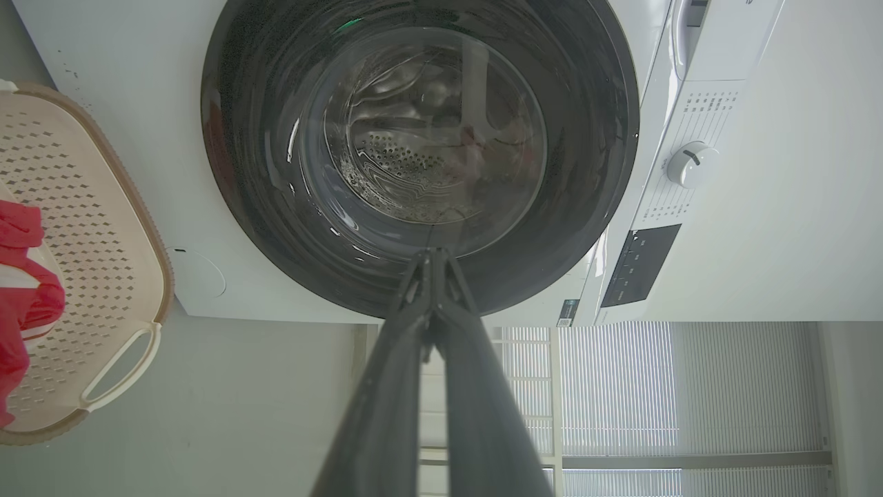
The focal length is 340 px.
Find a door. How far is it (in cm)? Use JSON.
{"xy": [276, 228], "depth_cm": 45.3}
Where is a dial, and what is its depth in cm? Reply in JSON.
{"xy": [690, 164], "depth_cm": 41.9}
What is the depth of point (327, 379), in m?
1.370
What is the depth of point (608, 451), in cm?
157.7
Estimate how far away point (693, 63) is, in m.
0.366
